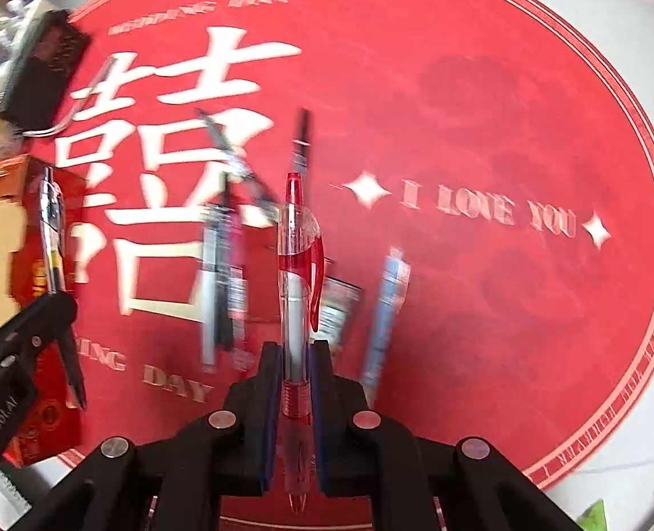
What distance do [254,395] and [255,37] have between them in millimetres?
323

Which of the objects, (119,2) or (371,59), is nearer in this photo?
(371,59)

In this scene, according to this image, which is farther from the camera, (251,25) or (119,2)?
(119,2)

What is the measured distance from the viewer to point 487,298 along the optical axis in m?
0.232

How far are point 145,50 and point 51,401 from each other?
391 millimetres

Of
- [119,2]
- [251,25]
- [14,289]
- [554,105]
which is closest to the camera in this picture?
[14,289]

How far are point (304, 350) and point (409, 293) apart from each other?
14.3 cm

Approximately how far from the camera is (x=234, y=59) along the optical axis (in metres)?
0.282

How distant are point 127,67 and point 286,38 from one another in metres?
0.193

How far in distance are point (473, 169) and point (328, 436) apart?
22.9 centimetres

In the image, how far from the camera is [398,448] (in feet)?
0.213

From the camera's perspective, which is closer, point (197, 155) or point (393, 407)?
point (393, 407)

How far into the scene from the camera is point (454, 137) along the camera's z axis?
245mm

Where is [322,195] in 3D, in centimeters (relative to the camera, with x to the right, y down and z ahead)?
(-0.3, -5.2, 25.7)

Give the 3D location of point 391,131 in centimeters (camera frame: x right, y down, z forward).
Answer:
(5.1, -10.2, 25.3)

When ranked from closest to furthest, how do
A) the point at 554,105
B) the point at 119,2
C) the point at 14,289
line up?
the point at 14,289, the point at 554,105, the point at 119,2

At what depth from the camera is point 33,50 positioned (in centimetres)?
24.4

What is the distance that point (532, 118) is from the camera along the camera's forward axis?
9.30 inches

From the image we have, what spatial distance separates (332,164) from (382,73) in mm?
93

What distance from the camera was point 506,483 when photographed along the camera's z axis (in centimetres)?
5.1

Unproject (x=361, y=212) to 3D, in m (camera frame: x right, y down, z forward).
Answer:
(0.026, -0.038, 0.251)

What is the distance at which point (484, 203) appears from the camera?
23.8 centimetres

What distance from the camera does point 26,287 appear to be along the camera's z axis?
0.716 feet
